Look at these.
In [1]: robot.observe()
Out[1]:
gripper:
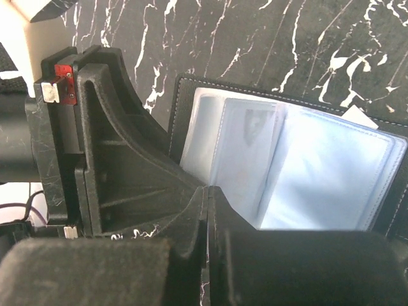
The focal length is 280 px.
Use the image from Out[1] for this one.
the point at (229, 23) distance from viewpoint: 21.9 cm
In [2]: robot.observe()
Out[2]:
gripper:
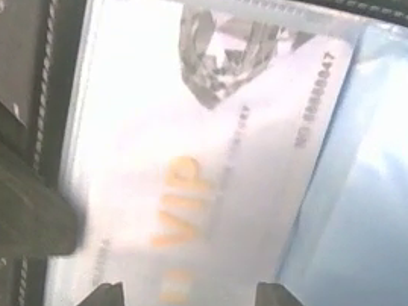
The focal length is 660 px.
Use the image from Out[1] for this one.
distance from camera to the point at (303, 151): 17.7 cm
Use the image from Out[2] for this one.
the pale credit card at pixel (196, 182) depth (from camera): 16.9 cm
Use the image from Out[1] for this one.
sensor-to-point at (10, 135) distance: 14.4 cm
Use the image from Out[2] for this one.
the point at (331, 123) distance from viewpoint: 16.9 cm
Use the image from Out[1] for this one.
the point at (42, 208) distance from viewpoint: 52.7 cm
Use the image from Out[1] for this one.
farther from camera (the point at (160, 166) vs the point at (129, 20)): the point at (129, 20)
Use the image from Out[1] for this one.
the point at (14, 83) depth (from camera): 15.7 cm
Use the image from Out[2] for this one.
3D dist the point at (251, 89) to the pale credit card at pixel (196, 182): 2.7 cm
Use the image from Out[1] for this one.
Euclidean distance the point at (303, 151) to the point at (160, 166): 9.2 cm
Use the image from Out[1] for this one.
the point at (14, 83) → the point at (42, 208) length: 44.4 cm
